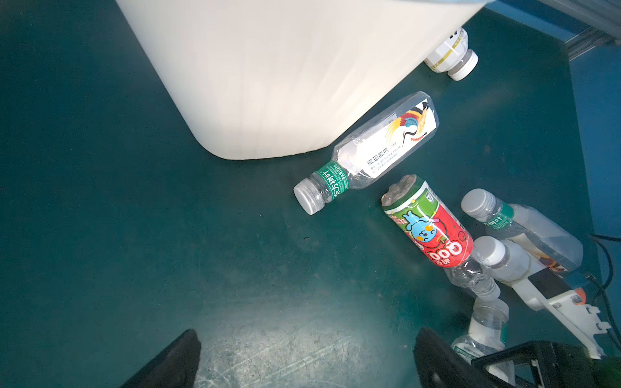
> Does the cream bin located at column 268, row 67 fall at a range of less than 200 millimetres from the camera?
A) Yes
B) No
A
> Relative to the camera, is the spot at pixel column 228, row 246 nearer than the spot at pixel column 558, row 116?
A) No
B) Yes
B
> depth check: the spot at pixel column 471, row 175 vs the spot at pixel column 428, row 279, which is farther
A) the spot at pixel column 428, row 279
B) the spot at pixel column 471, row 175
B
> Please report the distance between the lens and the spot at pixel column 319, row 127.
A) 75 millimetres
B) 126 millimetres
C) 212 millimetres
C
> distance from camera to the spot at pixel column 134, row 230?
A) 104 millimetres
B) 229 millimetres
B
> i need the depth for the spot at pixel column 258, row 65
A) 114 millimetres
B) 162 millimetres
A
